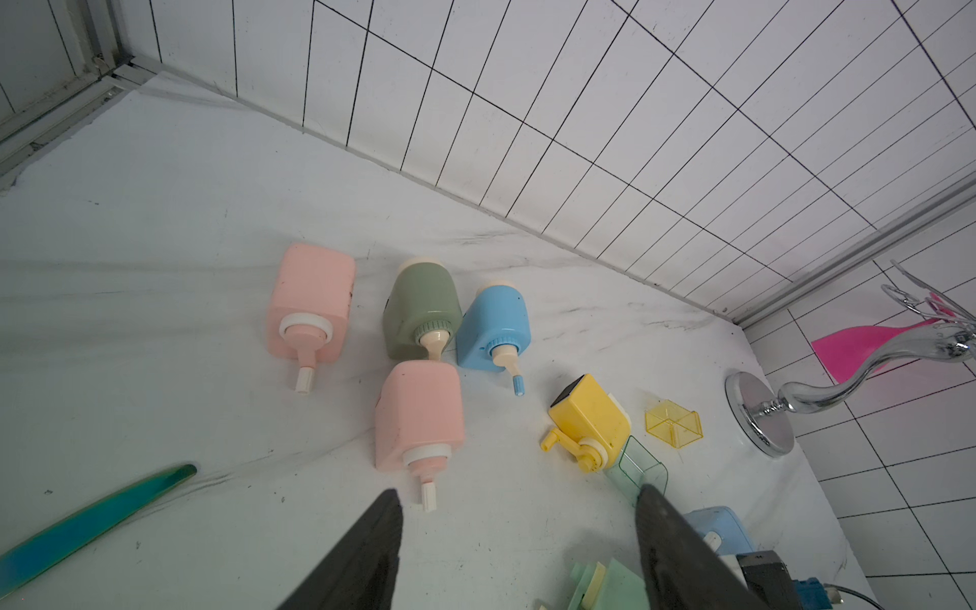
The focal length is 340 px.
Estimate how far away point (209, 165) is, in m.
0.35
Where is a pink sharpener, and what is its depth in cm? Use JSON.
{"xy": [306, 325], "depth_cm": 25.1}
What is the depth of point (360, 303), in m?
0.36
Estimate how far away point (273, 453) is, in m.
0.26
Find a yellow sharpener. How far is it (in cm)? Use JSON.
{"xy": [591, 430], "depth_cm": 37.1}
